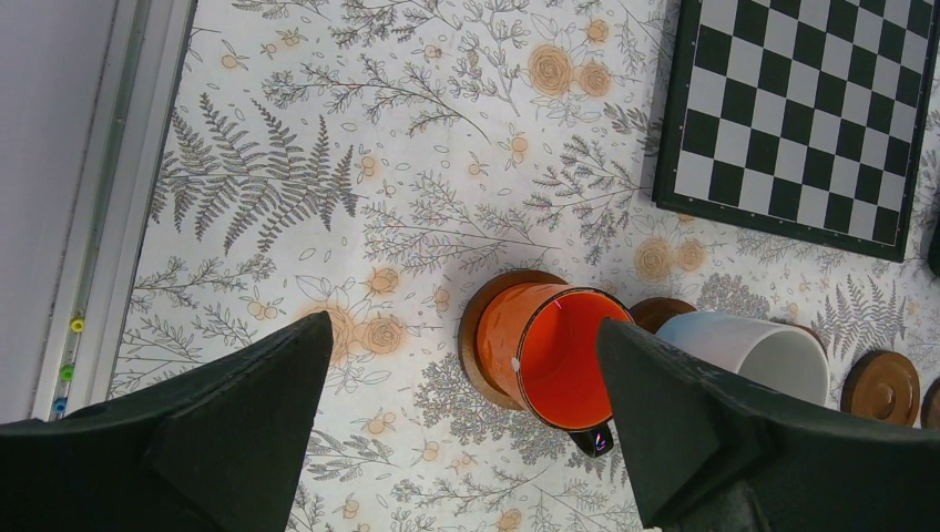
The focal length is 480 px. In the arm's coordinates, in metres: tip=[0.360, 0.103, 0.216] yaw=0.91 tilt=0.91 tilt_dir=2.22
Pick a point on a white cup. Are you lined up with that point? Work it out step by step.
White cup: at (772, 357)
Where the gripper would land if lowered straight down: (379, 294)
Gap right in the picture ≈ 0.261 m
Gap up in the picture ≈ -0.043 m
Picture right, in the arm's axes = (cos(yaw), sin(yaw)) = (cos(0.91), sin(0.91)) = (0.614, 0.790)
Picture up, in the arm's axes = (-sin(yaw), cos(yaw)) = (-0.790, 0.614)
Move = gap right * picture right + gap up * picture up = 0.261 * (0.614, 0.790) + (-0.043) * (-0.790, 0.614) = (0.194, 0.180) m
Goal = tip + move = (0.360, 0.103) + (0.194, 0.180) = (0.554, 0.283) m
Distance to move = sqrt(0.194^2 + 0.180^2) = 0.265 m
Lined up (within 0.02 m)? 0.265 >= 0.02, so no
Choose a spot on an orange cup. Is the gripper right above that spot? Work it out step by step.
Orange cup: at (543, 337)
Where the gripper would land if lowered straight down: (379, 294)
Gap right in the picture ≈ 0.125 m
Gap up in the picture ≈ -0.034 m
Picture right, in the arm's axes = (cos(yaw), sin(yaw)) = (cos(0.91), sin(0.91)) = (0.614, 0.790)
Picture up, in the arm's axes = (-sin(yaw), cos(yaw)) = (-0.790, 0.614)
Move = gap right * picture right + gap up * picture up = 0.125 * (0.614, 0.790) + (-0.034) * (-0.790, 0.614) = (0.104, 0.078) m
Goal = tip + move = (0.360, 0.103) + (0.104, 0.078) = (0.464, 0.181) m
Distance to move = sqrt(0.104^2 + 0.078^2) = 0.130 m
Lined up (within 0.02 m)? 0.130 >= 0.02, so no
